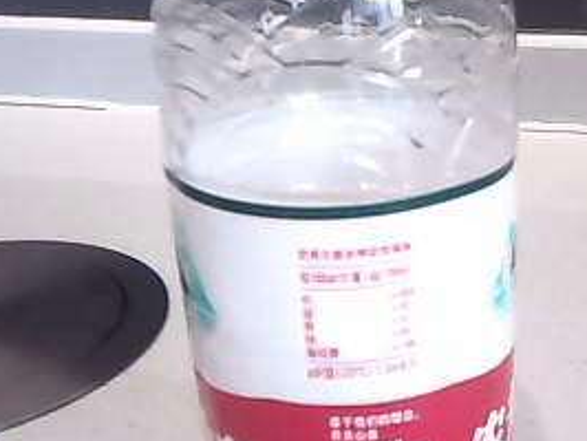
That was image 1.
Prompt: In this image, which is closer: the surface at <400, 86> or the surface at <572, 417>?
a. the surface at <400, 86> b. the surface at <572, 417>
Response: a.

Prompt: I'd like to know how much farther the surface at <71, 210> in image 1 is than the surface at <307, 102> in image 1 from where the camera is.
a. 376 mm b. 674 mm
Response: a.

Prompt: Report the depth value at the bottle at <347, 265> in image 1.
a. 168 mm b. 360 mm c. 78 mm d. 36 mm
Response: a.

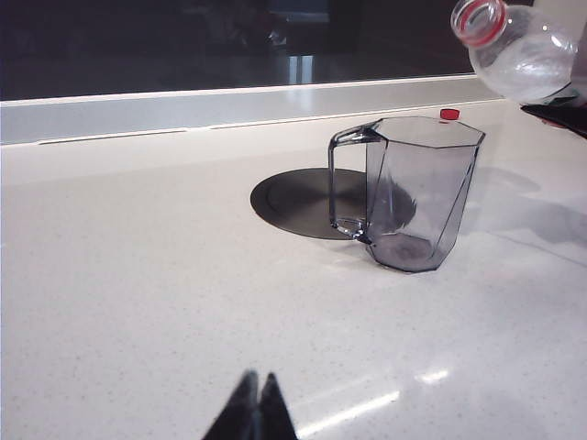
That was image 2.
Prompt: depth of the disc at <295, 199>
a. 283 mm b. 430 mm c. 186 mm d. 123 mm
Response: b.

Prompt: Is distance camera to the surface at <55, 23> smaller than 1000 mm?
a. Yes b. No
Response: a.

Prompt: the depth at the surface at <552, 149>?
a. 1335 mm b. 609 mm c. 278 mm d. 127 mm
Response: b.

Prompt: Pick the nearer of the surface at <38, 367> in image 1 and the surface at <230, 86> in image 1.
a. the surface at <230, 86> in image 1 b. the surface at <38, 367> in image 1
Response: a.

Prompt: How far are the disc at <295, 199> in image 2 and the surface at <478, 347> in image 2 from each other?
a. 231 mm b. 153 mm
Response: a.

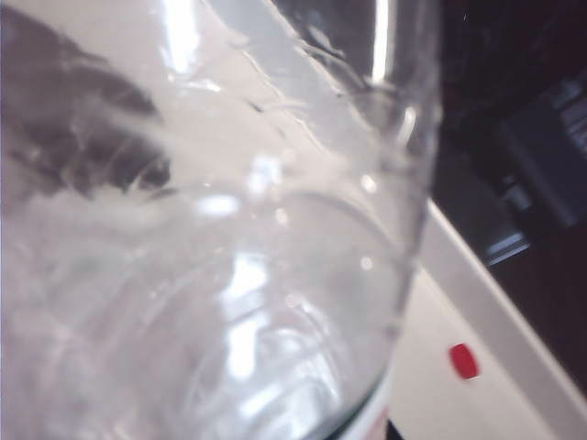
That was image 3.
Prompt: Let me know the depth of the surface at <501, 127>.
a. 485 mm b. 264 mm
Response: a.

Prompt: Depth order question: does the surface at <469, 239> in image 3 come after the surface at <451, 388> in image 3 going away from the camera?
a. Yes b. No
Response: a.

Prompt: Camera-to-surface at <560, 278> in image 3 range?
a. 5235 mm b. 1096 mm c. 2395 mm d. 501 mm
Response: d.

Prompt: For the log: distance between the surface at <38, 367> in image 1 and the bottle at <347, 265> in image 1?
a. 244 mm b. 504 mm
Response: a.

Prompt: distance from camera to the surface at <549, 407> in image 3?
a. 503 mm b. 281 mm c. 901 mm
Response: a.

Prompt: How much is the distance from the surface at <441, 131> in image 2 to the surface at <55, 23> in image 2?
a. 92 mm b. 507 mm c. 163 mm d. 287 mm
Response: b.

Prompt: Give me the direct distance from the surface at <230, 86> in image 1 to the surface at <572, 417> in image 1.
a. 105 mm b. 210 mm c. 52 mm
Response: b.

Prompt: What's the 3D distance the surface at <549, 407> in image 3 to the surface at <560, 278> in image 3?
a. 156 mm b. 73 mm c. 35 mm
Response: a.

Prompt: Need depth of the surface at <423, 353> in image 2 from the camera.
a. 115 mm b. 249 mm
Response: b.

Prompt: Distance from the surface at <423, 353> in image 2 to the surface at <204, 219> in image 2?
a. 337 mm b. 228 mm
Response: b.

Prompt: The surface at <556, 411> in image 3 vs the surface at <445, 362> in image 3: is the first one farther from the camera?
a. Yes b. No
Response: a.

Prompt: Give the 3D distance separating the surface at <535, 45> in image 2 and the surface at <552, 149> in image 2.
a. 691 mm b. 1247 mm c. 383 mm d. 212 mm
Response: c.

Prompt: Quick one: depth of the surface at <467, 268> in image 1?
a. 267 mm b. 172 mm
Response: b.

